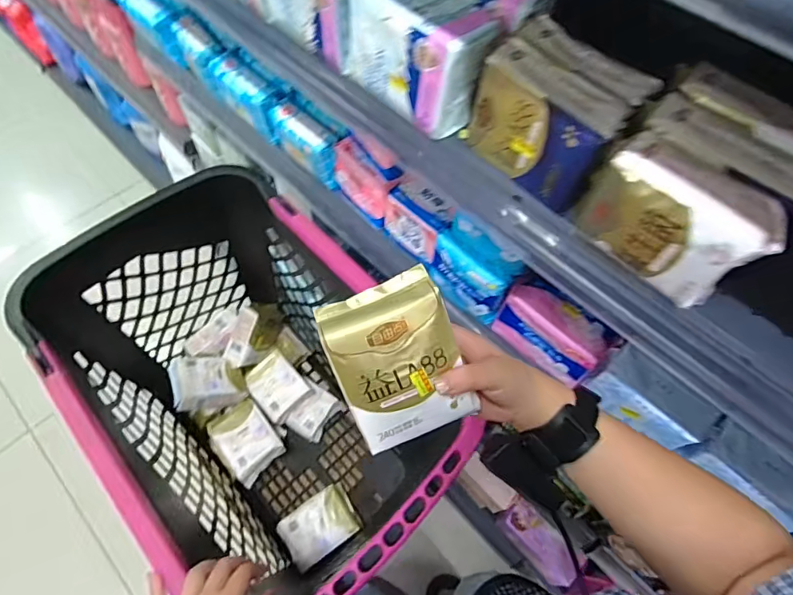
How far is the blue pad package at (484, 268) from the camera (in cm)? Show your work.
Edge pixels: (436, 239), (509, 290)
Actual span ≈ 10.8 cm
Span in pixels = sqrt((509 - 436)^2 + (290 - 239)^2) = 89 px
Focal length ≈ 470 px
Distance from the camera = focal length * actual span / span in pixels = 470 * 10.8 / 89 = 57.0 cm
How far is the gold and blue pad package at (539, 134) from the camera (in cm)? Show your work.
Edge pixels: (479, 77), (602, 158)
Actual span ≈ 12.3 cm
Span in pixels = sqrt((602 - 479)^2 + (158 - 77)^2) = 147 px
Distance from the camera = focal length * actual span / span in pixels = 470 * 12.3 / 147 = 39.3 cm
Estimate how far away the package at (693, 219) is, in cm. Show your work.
Edge pixels: (629, 140), (781, 253)
Actual span ≈ 13.9 cm
Span in pixels = sqrt((781 - 629)^2 + (253 - 140)^2) = 189 px
Distance from the camera = focal length * actual span / span in pixels = 470 * 13.9 / 189 = 34.6 cm
